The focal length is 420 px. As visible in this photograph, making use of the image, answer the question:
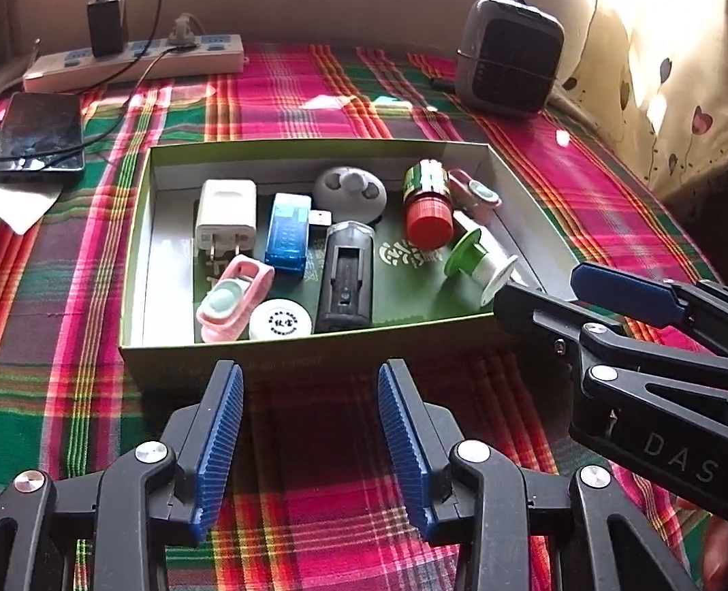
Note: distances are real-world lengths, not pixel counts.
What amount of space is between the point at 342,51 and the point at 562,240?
41.0 cm

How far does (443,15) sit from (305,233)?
504mm

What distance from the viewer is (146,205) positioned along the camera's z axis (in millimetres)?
207

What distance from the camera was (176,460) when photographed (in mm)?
74

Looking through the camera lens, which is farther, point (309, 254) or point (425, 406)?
point (309, 254)

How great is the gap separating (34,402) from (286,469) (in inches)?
4.74

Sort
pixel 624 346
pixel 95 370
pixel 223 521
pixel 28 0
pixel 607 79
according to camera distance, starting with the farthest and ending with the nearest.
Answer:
pixel 607 79 > pixel 28 0 > pixel 95 370 > pixel 223 521 > pixel 624 346

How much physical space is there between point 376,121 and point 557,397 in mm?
280

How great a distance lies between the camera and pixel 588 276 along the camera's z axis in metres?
0.175

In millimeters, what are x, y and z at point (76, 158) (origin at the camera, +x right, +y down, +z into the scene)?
(-203, -96, 236)

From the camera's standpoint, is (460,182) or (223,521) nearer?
(223,521)

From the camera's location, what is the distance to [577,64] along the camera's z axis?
1.824ft

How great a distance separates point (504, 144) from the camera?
38.7cm

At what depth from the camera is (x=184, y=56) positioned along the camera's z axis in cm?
35.5

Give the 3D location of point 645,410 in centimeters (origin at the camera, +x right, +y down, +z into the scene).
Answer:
(6.4, 2.7, 7.7)

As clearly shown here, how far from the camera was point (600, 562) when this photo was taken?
0.051 metres

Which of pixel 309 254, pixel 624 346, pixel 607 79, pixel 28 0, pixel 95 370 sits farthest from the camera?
pixel 607 79

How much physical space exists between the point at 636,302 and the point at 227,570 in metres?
0.195

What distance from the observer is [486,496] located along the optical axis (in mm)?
69

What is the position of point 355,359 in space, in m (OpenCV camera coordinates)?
(-0.003, 0.028, 0.181)

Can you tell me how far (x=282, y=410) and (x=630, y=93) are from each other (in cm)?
69.9

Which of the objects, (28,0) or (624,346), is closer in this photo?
(624,346)

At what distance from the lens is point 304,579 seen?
13.1 cm
